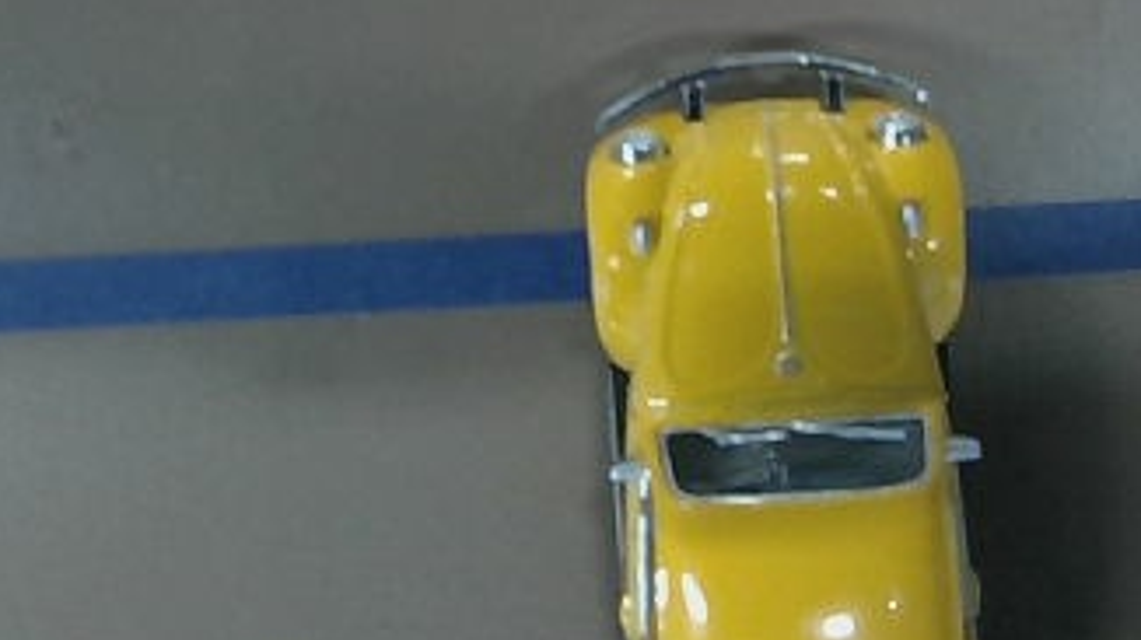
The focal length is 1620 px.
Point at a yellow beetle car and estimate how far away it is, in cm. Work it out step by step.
Position in the image: (792, 582)
Edges: (619, 520), (961, 501)
Size in the image = sqrt((961 - 619)**2 + (520 - 501)**2) = 343 px
True size ~ 4.2 cm
Depth = focal length * true size / size in the image = 1620 * 4.2 / 343 = 19.8 cm
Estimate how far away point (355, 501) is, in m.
0.226
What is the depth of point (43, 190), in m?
0.222
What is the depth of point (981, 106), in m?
0.222
